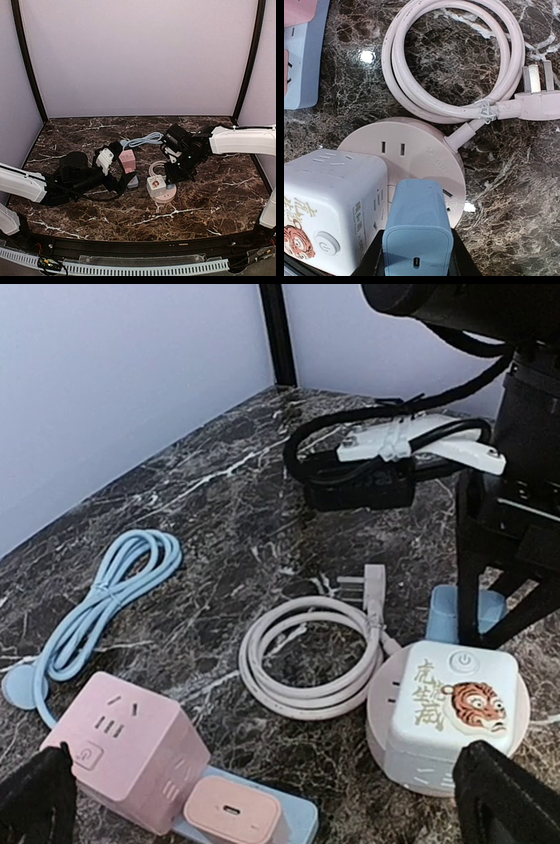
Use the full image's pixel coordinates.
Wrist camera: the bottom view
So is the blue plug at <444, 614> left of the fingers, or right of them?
Right, no doubt.
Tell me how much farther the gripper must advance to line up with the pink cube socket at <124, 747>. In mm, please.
74 mm or so.
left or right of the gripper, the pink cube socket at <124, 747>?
The answer is left.
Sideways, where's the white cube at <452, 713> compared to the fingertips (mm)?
It's 81 mm to the right.
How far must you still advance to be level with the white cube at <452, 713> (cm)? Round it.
7 cm in the pointing direction.
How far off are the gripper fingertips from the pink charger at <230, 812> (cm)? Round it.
About 11 cm straight-line.
